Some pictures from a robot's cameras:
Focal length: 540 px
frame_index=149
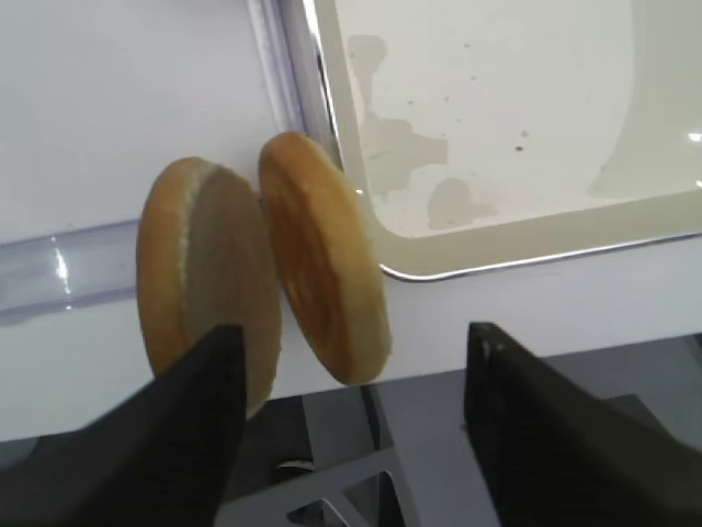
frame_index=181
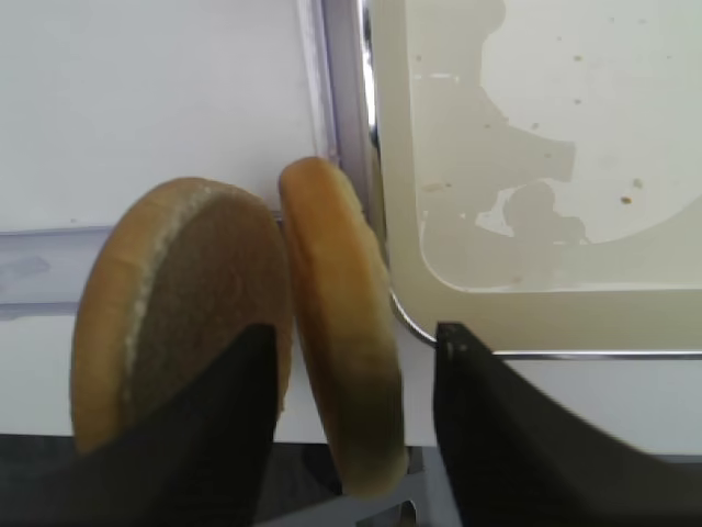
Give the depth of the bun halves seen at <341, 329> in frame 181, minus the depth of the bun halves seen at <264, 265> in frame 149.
-106 millimetres

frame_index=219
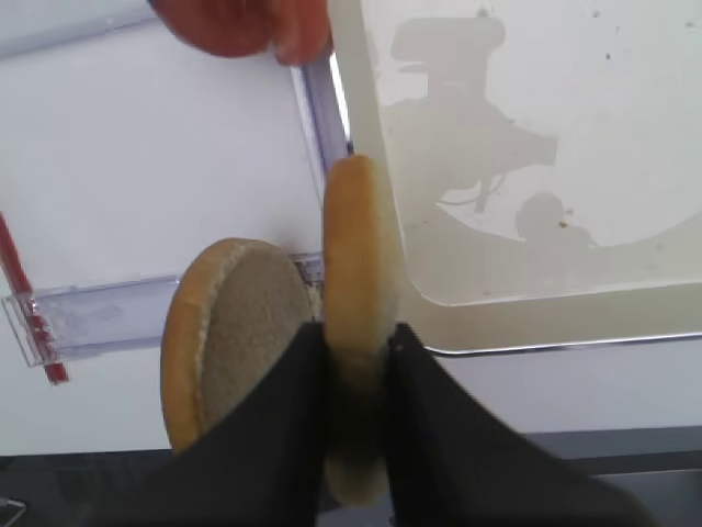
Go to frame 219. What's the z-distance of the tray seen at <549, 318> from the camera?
Around 219 millimetres

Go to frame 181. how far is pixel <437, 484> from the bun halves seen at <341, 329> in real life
Around 392 millimetres

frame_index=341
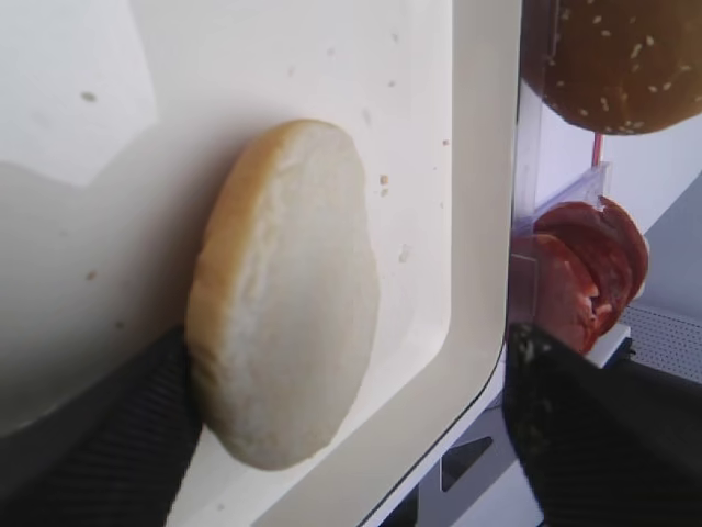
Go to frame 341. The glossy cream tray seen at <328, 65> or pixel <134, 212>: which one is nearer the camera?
Pixel <134, 212>

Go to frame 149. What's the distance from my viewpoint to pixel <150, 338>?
Around 143 millimetres

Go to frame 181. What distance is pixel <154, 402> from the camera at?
Around 116 millimetres

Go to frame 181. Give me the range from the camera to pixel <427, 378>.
Around 206 millimetres

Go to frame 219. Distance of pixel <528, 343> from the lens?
Around 212 millimetres

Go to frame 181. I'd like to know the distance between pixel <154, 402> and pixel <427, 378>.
Around 117 millimetres

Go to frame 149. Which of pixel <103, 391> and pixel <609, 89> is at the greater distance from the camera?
Pixel <103, 391>

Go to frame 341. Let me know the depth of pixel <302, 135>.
Around 126 millimetres

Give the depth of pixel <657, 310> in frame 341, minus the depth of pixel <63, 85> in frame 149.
1569 millimetres

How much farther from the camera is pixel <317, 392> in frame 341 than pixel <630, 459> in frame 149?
79 millimetres

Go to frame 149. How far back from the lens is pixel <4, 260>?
Around 235 millimetres

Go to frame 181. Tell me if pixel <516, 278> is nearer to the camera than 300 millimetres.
Yes

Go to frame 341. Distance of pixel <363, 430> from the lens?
Around 219 millimetres

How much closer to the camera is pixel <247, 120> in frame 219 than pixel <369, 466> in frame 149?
208 millimetres

